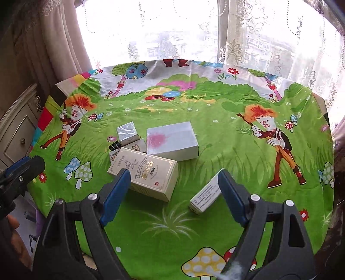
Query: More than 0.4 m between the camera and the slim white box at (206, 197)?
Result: No
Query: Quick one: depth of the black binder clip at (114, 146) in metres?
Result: 0.255 m
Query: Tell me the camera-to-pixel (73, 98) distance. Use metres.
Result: 0.370 m
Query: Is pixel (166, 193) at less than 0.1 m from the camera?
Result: No
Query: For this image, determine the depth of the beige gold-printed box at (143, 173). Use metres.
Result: 0.174 m
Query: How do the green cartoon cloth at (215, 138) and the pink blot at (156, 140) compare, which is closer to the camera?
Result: The pink blot
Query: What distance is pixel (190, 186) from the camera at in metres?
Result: 0.207 m
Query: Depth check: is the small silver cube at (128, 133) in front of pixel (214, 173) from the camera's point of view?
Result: No
